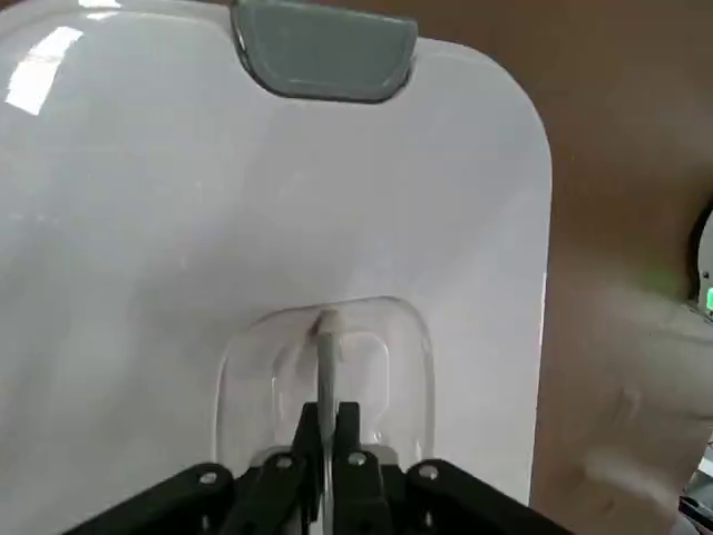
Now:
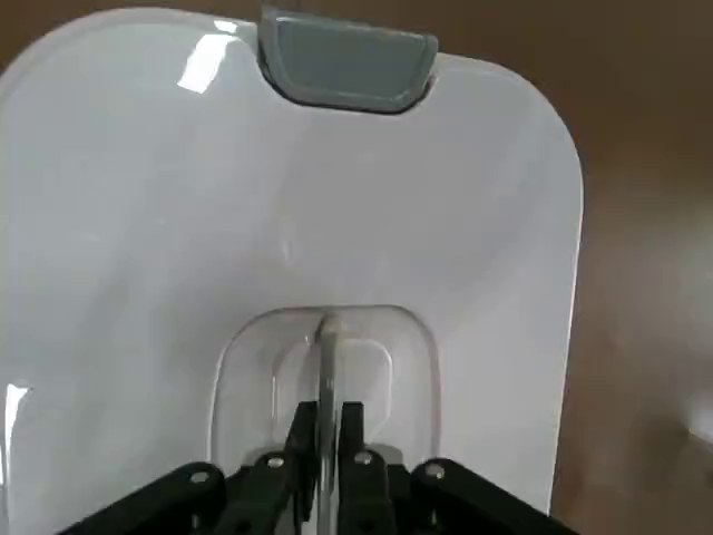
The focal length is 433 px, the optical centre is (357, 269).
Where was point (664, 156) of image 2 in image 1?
[570, 249]
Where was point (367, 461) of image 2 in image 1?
on the gripper
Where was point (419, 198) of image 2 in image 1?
hidden
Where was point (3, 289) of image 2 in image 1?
out of view
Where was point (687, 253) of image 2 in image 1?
[590, 328]
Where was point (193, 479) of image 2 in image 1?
on the gripper
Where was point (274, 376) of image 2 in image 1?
moved
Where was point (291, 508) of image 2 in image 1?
on the gripper
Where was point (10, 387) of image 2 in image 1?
out of view
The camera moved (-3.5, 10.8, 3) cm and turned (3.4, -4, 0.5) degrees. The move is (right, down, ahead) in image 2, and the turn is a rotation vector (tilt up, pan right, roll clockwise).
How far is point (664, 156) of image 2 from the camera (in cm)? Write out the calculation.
Match in image 1: (570, 249)
Lens distortion: small
Without the rotation = (570, 249) rotated by (-3.4, 4, -0.5) degrees = (609, 272)
Disparity in y = 272 - 156 = 116 px
Pixels from centre = 272 - 269 = 3 px
Depth = (focal length * move down - pixels from centre * move ahead) / disparity = (433 * 10.8 - 3 * 3) / 116 = (4676.4 - 9) / 116 = 4667.4 / 116 = 40.2 cm
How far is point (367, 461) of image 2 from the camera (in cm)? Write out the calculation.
Match in image 1: it moves with the camera, so can't triangulate
Depth: about 10.6 cm
